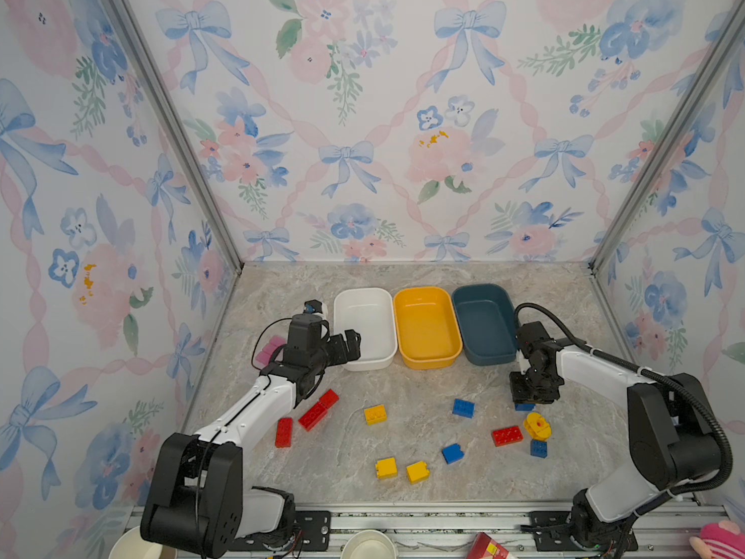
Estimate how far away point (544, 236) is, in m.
1.189
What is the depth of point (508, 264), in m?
1.244
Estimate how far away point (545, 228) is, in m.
1.165
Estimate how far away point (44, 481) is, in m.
0.573
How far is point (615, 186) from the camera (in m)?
1.046
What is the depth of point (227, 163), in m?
0.990
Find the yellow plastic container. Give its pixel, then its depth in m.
(430, 338), 1.038 m
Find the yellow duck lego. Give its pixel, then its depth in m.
(535, 424), 0.873 m
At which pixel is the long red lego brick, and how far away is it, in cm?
(330, 398), 93.6 cm
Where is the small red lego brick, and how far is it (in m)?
(284, 438), 0.874 m
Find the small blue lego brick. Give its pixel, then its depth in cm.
(539, 448), 84.6 cm
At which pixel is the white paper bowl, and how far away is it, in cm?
(368, 557), 72.7 cm
